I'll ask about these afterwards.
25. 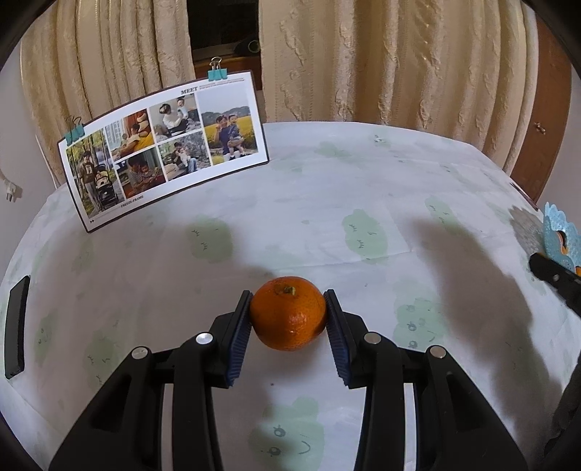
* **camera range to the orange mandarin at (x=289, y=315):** 9.3 centimeters
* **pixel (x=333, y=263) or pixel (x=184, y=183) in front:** pixel (x=333, y=263)
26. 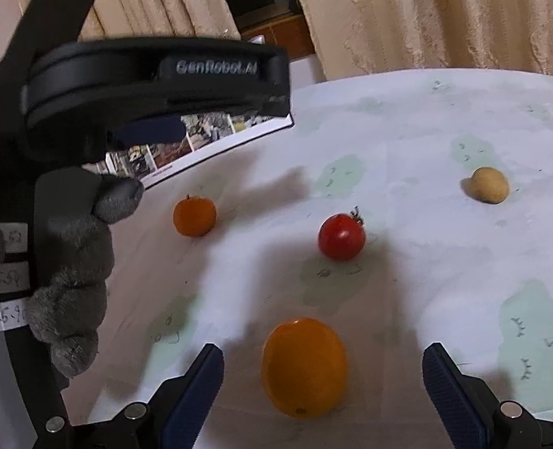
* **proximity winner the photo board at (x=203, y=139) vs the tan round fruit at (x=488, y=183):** the tan round fruit
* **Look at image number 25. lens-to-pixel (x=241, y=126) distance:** 27.2 centimeters
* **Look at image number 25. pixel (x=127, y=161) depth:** 21.9 centimeters
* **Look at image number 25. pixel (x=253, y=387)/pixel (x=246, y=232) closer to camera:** pixel (x=253, y=387)
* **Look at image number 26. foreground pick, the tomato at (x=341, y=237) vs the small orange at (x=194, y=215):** the tomato
